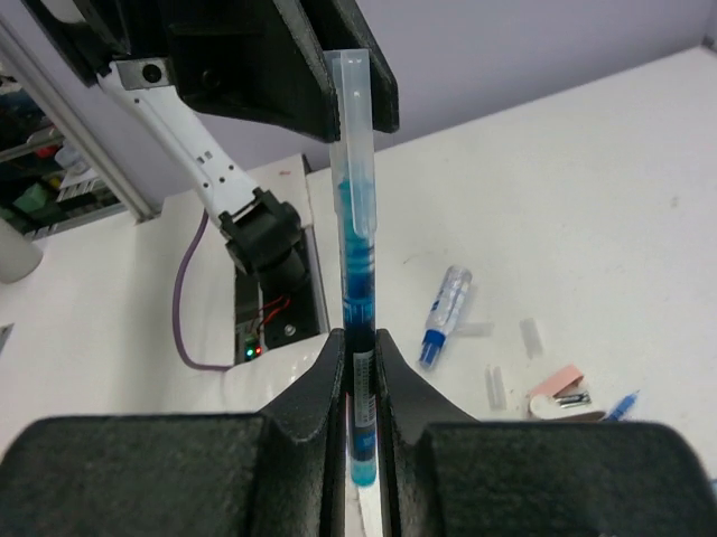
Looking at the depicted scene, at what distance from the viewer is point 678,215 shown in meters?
0.53

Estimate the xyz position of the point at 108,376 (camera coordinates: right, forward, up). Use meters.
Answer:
(-0.347, 0.584, -0.135)

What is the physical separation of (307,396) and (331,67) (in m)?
0.07

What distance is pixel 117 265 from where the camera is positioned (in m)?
0.73

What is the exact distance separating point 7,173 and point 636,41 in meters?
1.58

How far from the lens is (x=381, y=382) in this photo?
0.10 meters

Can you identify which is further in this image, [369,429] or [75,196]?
[75,196]

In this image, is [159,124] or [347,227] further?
[159,124]

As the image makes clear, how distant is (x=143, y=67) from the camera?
0.482ft

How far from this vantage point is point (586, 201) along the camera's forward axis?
1.899 ft

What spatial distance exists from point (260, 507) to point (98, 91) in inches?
30.73

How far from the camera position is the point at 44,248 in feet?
2.67

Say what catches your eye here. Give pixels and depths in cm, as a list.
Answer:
- blue pen (354, 224): 10.5 cm

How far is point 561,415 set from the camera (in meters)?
0.40

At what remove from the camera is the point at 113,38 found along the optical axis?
14.5 centimetres

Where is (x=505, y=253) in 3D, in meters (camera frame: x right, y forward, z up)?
(0.176, 0.558, 0.028)

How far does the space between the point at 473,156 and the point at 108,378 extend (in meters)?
0.62

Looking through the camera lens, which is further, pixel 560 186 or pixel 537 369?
pixel 560 186
